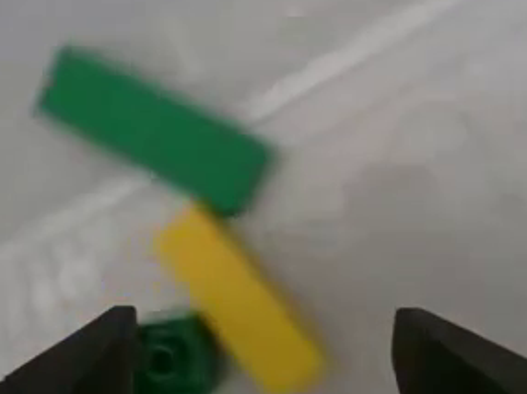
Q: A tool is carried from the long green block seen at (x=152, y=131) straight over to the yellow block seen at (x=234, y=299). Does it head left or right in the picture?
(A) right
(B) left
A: (A) right
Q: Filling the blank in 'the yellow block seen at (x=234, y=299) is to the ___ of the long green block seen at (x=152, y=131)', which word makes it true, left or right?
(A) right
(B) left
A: (A) right
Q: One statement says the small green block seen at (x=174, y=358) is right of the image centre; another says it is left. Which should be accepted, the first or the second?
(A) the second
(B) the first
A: (A) the second
